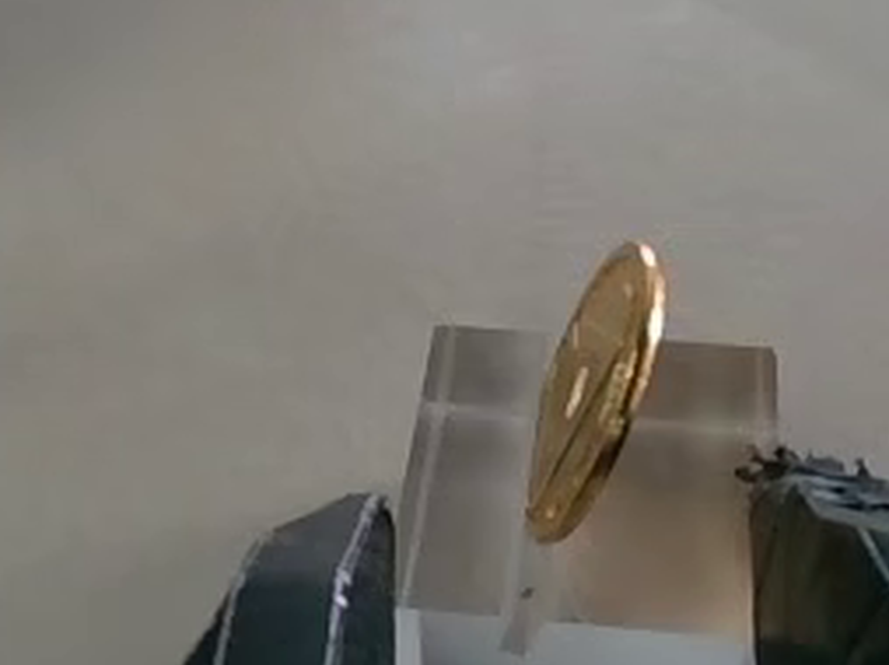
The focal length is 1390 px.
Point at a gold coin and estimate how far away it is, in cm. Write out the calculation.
Position in the image: (600, 369)
Edges: (532, 534), (650, 250)
Size in pixels = √((650 − 532)² + (534 − 250)²) = 308 px
Physical size ≈ 2.4 cm
Depth = focal length × physical size / size in pixels = 1390 × 2.4 / 308 = 10.8 cm
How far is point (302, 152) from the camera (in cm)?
17.1
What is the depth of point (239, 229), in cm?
16.1
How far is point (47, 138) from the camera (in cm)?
17.5
